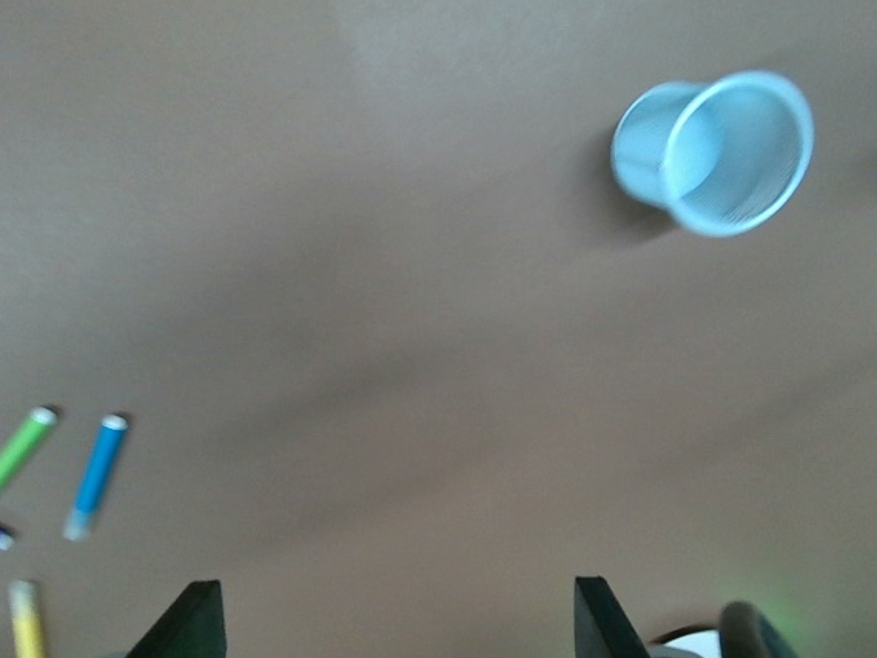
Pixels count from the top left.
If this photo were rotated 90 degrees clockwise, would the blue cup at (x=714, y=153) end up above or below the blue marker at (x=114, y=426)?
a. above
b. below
b. below
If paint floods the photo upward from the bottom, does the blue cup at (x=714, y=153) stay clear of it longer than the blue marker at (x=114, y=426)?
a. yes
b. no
a. yes
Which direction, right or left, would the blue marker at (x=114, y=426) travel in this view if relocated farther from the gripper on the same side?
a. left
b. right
a. left
